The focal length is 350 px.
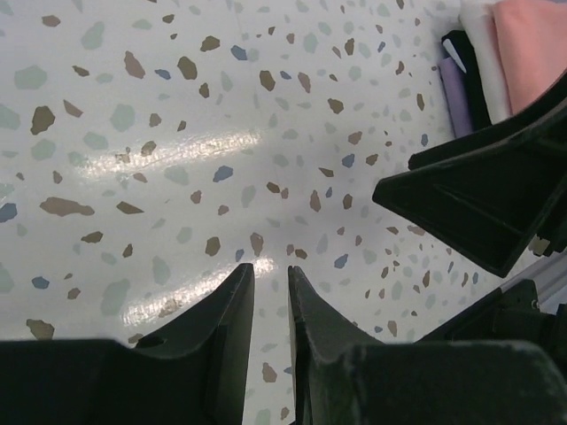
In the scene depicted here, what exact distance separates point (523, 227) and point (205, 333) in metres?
0.156

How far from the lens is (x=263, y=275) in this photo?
30.4 centimetres

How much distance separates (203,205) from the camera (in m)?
0.280

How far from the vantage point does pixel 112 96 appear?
24.9cm

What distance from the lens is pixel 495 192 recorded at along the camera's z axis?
16.7 centimetres

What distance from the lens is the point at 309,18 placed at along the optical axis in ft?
1.101

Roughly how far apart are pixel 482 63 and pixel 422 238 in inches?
8.30

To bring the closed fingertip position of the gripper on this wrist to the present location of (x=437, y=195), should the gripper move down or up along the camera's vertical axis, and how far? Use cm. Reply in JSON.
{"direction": "up", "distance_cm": 3.5}

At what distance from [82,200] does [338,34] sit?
0.939 feet

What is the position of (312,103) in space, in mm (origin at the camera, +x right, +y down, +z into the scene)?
(22, -109, 334)

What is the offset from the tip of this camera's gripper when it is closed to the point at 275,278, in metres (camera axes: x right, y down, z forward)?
(-0.004, 0.032, 0.161)

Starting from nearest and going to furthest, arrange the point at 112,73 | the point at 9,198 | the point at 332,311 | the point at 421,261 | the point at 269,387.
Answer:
the point at 332,311 → the point at 9,198 → the point at 112,73 → the point at 269,387 → the point at 421,261

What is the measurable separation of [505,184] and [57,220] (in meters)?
0.269

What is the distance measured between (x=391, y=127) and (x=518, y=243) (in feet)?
0.820

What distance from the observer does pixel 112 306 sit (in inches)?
9.66

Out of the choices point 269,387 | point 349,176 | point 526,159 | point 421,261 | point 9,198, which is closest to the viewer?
point 526,159

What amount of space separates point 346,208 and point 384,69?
0.167 meters

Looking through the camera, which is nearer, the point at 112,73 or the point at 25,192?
the point at 25,192

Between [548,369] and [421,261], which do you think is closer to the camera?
[548,369]

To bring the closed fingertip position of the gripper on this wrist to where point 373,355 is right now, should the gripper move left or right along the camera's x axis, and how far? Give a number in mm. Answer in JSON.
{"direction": "right", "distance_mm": 17}

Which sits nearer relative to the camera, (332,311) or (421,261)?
(332,311)

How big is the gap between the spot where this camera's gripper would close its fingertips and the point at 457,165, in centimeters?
10.8

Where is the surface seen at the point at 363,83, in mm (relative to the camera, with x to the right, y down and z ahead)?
(79, -141, 367)

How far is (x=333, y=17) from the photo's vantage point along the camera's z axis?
0.350 metres

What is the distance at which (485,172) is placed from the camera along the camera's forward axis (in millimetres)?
167

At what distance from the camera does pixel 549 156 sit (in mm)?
148

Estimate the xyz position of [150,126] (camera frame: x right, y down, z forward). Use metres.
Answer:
(-0.106, -0.068, 0.261)
